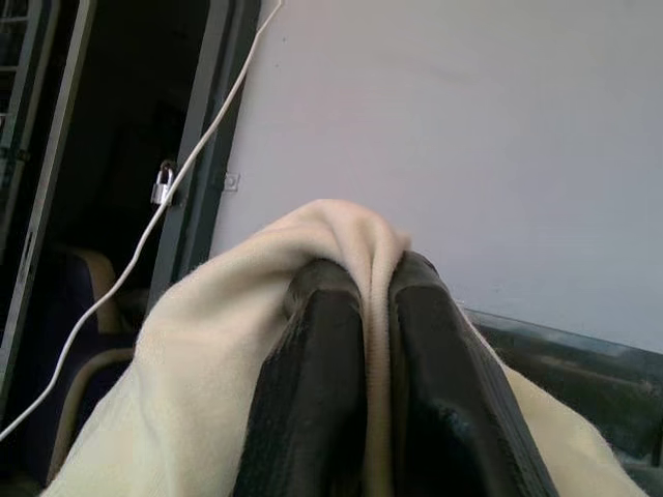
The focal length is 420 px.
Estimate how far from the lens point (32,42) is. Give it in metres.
1.207 m.
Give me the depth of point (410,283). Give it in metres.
It's about 0.075 m away.
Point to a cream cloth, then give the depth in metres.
(342,250), 0.085 m
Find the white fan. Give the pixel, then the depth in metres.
I can't see the white fan here.
